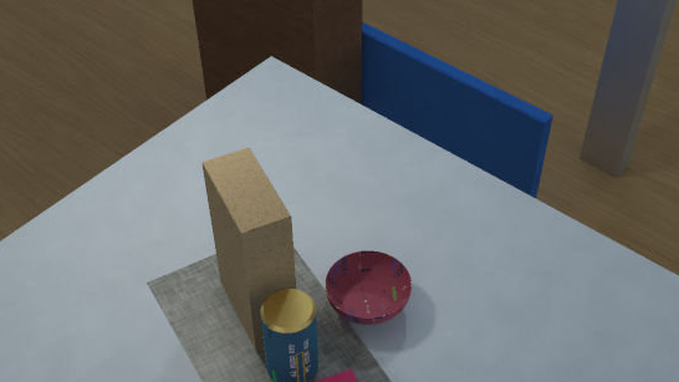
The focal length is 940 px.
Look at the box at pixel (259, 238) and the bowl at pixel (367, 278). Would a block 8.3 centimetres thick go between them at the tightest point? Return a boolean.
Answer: false
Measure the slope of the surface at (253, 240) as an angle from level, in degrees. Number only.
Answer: 90
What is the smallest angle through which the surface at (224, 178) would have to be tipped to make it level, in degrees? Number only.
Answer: 0
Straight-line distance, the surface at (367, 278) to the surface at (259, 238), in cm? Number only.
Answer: 26.4
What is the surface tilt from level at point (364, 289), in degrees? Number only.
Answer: 0
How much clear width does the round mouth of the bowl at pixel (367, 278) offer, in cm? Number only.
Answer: 11.3
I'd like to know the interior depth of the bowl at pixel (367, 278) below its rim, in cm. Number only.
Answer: 3.7
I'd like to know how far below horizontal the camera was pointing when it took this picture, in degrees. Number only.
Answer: 45
